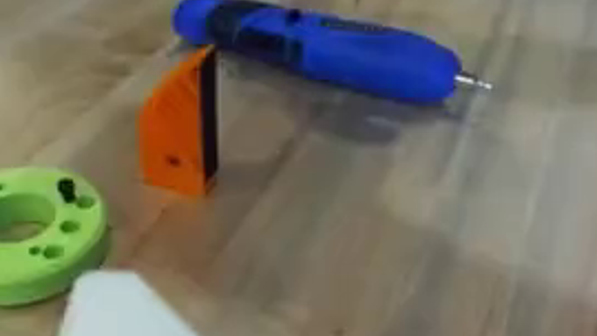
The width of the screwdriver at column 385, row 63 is 4.1 centimetres.
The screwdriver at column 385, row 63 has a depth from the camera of 51.8 centimetres.
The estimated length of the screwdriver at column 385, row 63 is 22.9 centimetres.
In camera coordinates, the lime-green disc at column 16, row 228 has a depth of 42.2 centimetres.
